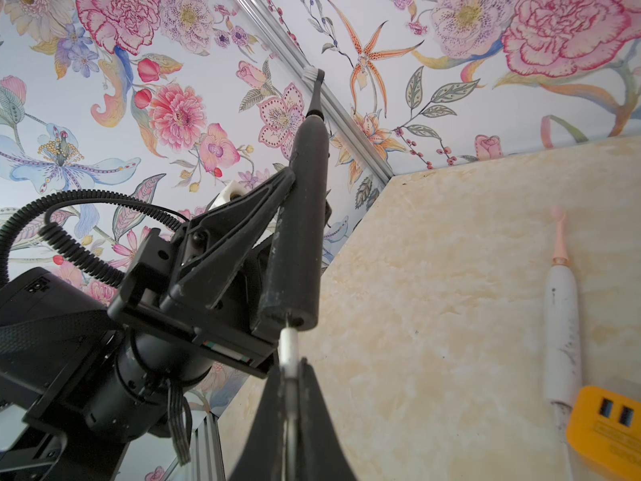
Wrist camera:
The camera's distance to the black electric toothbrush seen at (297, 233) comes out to 11.4 centimeters.
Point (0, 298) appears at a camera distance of 12.3 centimeters.
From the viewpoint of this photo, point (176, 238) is 14.6 centimeters away.
